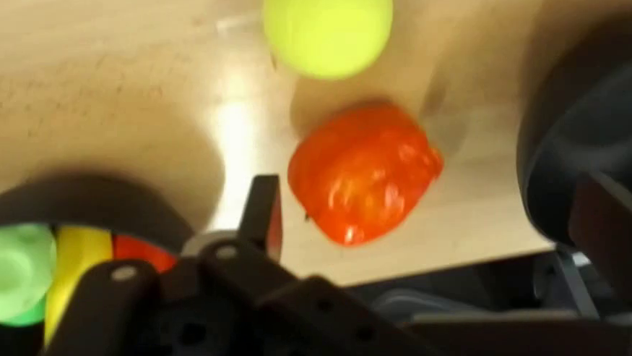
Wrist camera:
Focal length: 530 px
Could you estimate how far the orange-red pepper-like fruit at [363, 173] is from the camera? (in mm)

About 275 millimetres

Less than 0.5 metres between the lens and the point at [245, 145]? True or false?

True

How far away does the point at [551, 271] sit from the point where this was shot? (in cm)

About 131.0 centimetres

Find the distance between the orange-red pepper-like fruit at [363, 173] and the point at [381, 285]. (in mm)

About 1066 millimetres

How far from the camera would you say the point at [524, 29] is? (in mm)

About 292 millimetres

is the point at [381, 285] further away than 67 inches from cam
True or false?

False

